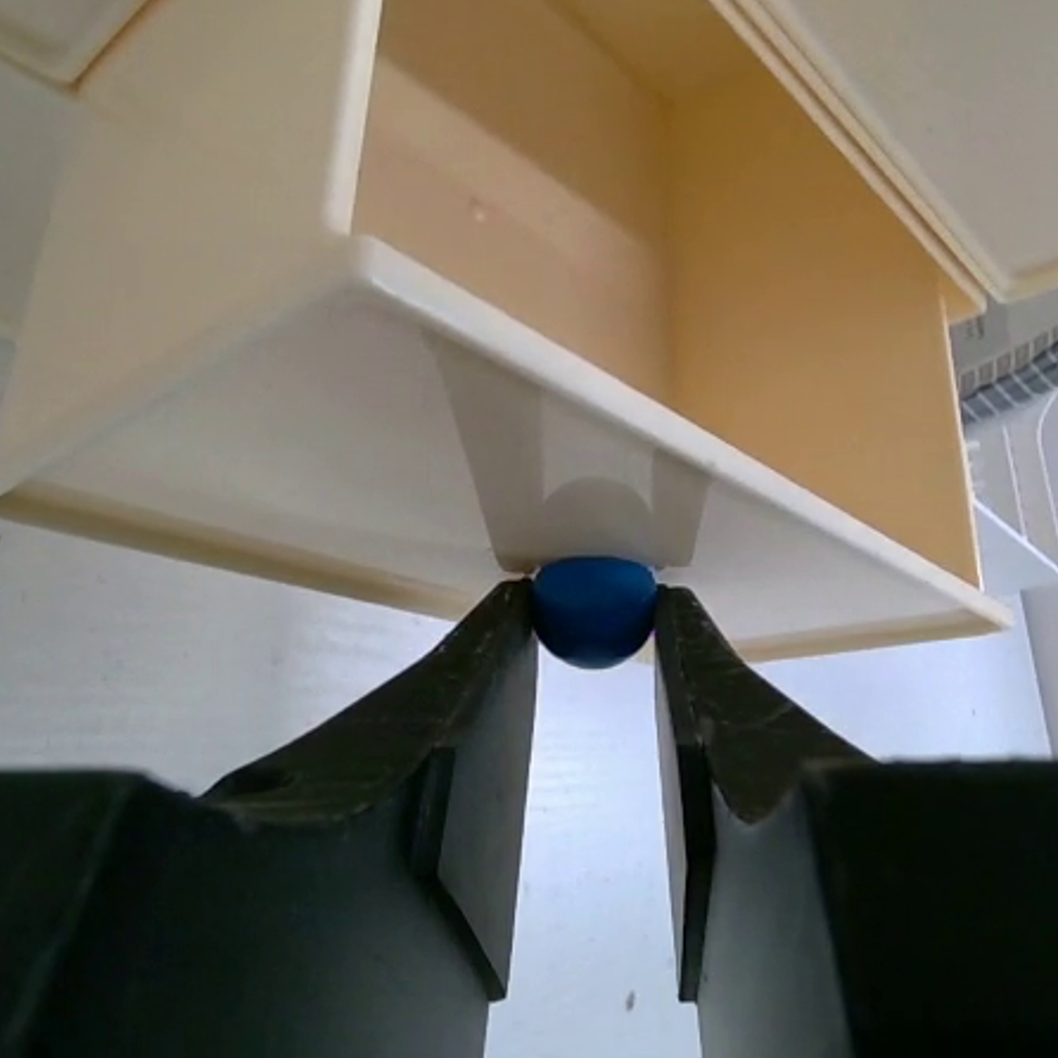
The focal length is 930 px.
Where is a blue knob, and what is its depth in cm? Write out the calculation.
Location: (596, 601)
Endpoints: (534, 613), (653, 613)
Size in pixels = 653 − 534 = 119 px
True size ≈ 1.7 cm
Distance from the camera = focal length × true size ÷ size in pixels = 930 × 1.7 ÷ 119 = 13.3 cm
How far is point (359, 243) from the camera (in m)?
0.066
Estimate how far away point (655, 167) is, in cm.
24.7
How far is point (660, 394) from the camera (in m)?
0.230
